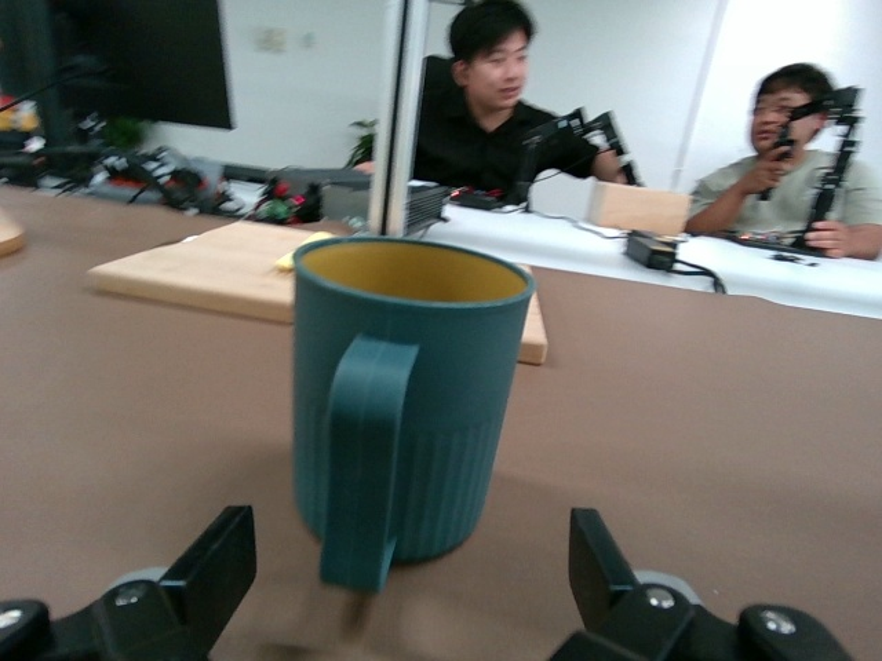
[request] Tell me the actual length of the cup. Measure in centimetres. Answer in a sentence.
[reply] My estimate is 11.9 cm.
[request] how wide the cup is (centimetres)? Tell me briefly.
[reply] roughly 6.9 cm
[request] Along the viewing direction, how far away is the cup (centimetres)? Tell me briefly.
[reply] Approximately 14.5 cm.
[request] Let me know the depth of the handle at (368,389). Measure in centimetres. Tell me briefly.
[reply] 13.2 cm.
